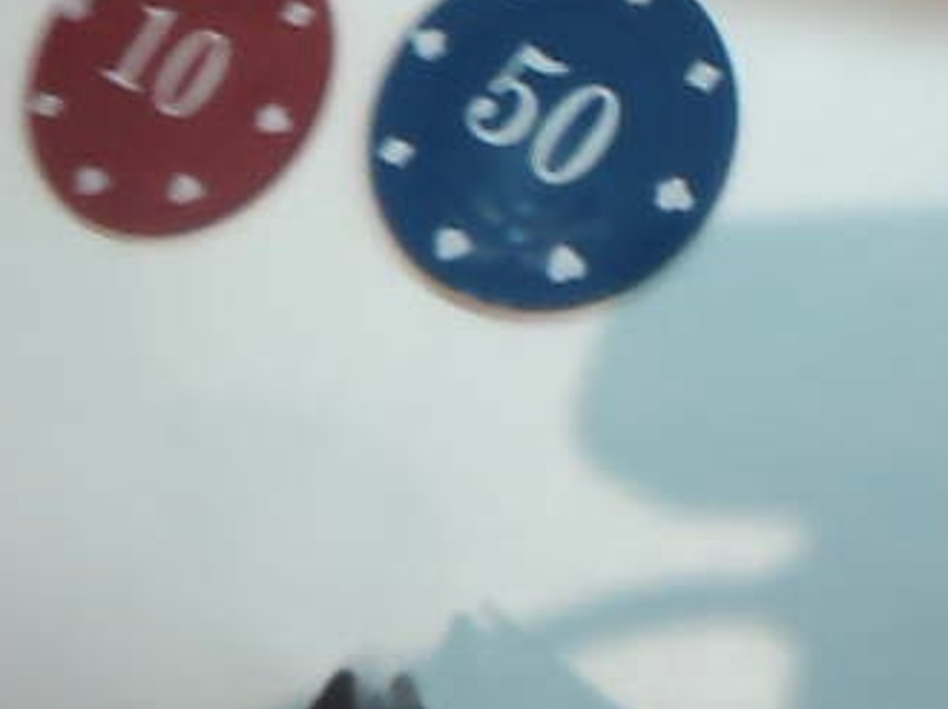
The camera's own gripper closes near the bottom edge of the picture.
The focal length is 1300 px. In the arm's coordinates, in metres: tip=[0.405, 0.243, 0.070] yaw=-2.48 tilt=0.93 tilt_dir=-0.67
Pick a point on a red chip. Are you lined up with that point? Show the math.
Red chip: pixel (179, 73)
Where the gripper would land if lowered vertically: (483, 670)
Error right in the picture ≈ -0.035 m
Error up in the picture ≈ 0.062 m
Picture right, in the arm's axes = (cos(yaw), sin(yaw)) = (cos(-2.48), sin(-2.48)) = (-0.789, -0.614)
Picture up, in the arm's axes = (-sin(yaw), cos(yaw)) = (0.614, -0.789)
Move = error right × picture right + error up × picture up = -0.035 × (-0.789, -0.614) + 0.062 × (0.614, -0.789) = (0.066, -0.027) m
Target = tip + move = (0.405, 0.243) + (0.066, -0.027) = (0.471, 0.216) m
Distance to move = √(0.066² + (-0.027)²) = 0.071 m
Lined up (within 0.02 m)? 0.071 ≥ 0.02, so no
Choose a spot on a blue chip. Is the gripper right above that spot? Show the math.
Blue chip: pixel (555, 116)
Where the gripper would land if lowered vertically: (483, 670)
Error right in the picture ≈ 0.008 m
Error up in the picture ≈ 0.052 m
Picture right, in the arm's axes = (cos(yaw), sin(yaw)) = (cos(-2.48), sin(-2.48)) = (-0.789, -0.614)
Picture up, in the arm's axes = (-sin(yaw), cos(yaw)) = (0.614, -0.789)
Move = error right × picture right + error up × picture up = 0.008 × (-0.789, -0.614) + 0.052 × (0.614, -0.789) = (0.026, -0.046) m
Target = tip + move = (0.405, 0.243) + (0.026, -0.046) = (0.431, 0.197) m
Distance to move = √(0.026² + (-0.046)²) = 0.053 m
Lined up (within 0.02 m)? 0.053 ≥ 0.02, so no
